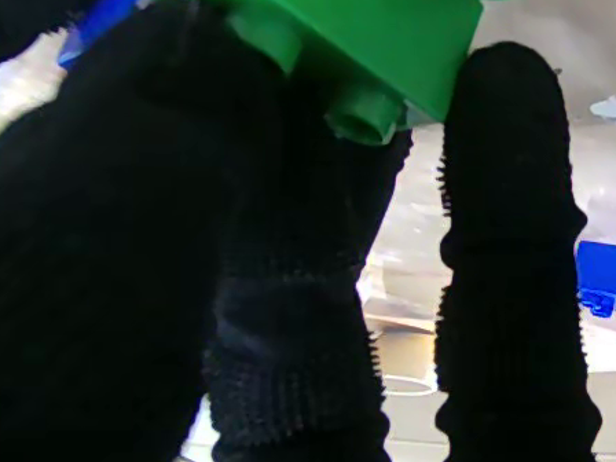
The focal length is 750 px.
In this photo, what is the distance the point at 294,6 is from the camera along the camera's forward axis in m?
0.094

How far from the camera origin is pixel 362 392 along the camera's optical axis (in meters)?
0.127

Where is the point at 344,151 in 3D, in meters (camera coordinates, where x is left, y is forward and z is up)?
(-0.006, 0.115, 0.012)

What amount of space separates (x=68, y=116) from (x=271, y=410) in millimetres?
64

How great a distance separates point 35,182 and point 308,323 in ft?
0.200

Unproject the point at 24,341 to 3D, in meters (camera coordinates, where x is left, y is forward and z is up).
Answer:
(0.020, 0.063, -0.008)

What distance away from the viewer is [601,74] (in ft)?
0.517

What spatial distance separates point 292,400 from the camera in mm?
123

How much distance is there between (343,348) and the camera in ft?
0.413

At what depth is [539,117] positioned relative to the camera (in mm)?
115

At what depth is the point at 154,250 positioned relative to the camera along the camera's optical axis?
0.071 metres

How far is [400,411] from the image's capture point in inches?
26.35

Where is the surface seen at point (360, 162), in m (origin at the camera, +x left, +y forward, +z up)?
(-0.009, 0.121, 0.011)

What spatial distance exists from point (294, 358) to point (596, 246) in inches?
7.29

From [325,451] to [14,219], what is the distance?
0.233 ft

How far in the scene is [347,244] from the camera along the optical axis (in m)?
0.122
